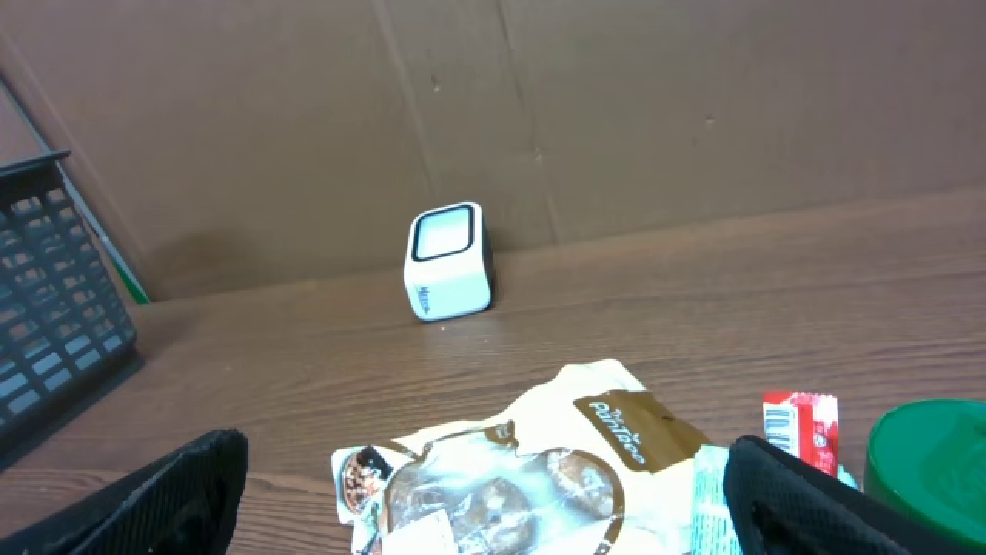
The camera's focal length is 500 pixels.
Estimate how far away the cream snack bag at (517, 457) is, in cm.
31.7
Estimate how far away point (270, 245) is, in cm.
80.5
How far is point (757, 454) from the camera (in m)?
0.08
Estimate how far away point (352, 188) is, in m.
0.70
